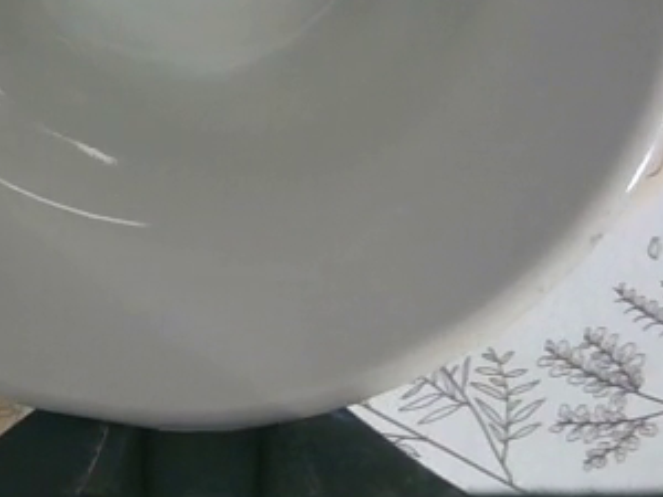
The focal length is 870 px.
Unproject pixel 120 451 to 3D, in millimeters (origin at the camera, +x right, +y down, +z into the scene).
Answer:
(-22, 21, 87)

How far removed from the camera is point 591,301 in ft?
0.638

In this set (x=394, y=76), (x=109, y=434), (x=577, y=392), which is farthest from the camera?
(x=577, y=392)

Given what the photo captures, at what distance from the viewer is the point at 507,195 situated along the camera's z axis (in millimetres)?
113

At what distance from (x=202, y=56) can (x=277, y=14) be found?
16 mm

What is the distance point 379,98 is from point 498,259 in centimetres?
3.9

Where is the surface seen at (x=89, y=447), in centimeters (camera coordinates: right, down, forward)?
(-2.5, 2.1, 8.7)

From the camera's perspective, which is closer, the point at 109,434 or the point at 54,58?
the point at 109,434

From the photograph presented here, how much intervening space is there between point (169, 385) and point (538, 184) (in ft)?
0.169

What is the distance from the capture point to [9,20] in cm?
14.2

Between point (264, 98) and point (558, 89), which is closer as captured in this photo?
point (558, 89)

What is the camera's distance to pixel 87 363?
101mm

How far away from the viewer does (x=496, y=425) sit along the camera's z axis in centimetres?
19.9

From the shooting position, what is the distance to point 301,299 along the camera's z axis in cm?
11.3

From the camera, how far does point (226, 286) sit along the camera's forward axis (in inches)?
4.56

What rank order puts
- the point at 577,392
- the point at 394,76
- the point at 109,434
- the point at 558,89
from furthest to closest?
the point at 577,392
the point at 394,76
the point at 558,89
the point at 109,434

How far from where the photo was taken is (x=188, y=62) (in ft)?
0.510

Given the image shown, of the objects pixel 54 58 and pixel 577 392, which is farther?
pixel 577 392

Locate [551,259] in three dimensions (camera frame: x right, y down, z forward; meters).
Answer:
(0.025, 0.001, 0.106)

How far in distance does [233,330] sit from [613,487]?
0.437ft

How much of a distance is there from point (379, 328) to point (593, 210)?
0.028m

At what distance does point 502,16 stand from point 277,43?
48 millimetres

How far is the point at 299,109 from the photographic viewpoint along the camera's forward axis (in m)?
0.143
